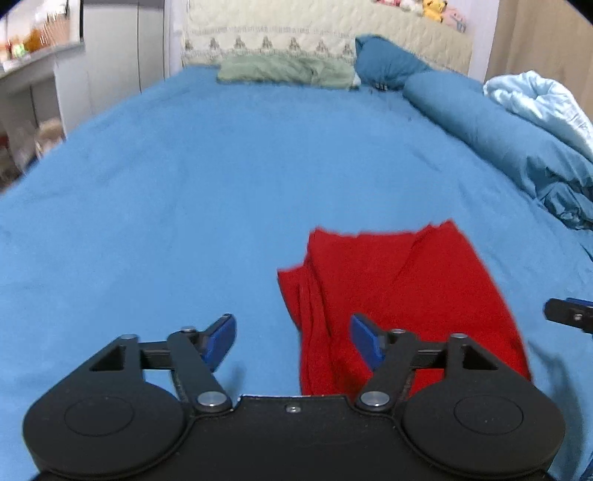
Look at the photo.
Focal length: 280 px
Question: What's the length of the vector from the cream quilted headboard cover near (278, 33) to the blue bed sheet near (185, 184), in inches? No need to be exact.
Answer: 54

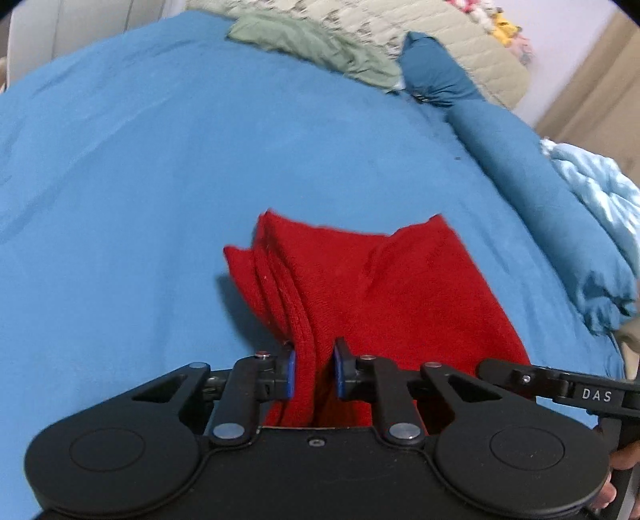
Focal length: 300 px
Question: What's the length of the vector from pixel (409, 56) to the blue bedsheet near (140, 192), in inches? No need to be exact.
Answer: 52

